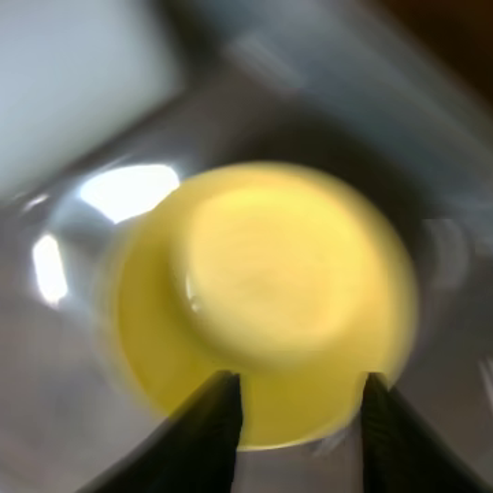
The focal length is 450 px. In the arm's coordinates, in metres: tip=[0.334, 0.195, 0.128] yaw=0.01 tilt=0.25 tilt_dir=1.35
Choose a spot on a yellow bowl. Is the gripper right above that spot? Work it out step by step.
Yellow bowl: pixel (264, 286)
Going straight down, the gripper lands at: (282, 272)
Offset right in the picture ≈ -0.008 m
Offset up in the picture ≈ -0.007 m
Picture right, in the arm's axes = (cos(yaw), sin(yaw)) = (cos(0.01), sin(0.01)) = (1.000, 0.010)
Picture up, in the arm's axes = (-sin(yaw), cos(yaw)) = (-0.010, 1.000)
Move = offset right · picture right + offset up · picture up = -0.008 · (1.000, 0.010) + (-0.007) · (-0.010, 1.000) = (-0.008, -0.007) m
New position = tip + move = (0.334, 0.195) + (-0.008, -0.007) = (0.326, 0.188) m
Length of the move = √((-0.008)² + (-0.007)²) = 0.011 m
Lined up (within 0.02 m)? 0.011 < 0.02, so yes
